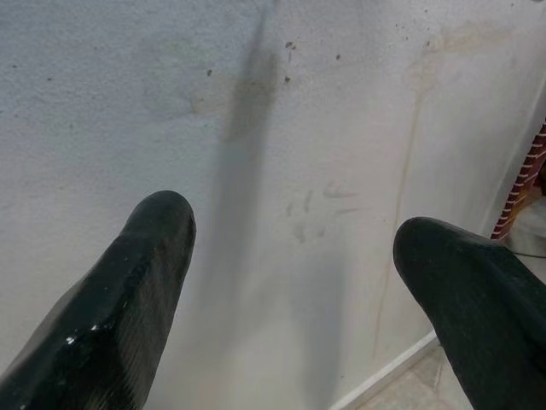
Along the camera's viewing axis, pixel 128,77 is 237mm out.
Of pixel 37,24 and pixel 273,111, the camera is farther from pixel 273,111.
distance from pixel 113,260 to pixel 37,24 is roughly 202mm
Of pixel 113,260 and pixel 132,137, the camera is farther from pixel 132,137.
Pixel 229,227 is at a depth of 356mm.
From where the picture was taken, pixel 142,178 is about 277mm away.
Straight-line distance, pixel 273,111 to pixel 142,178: 129mm.
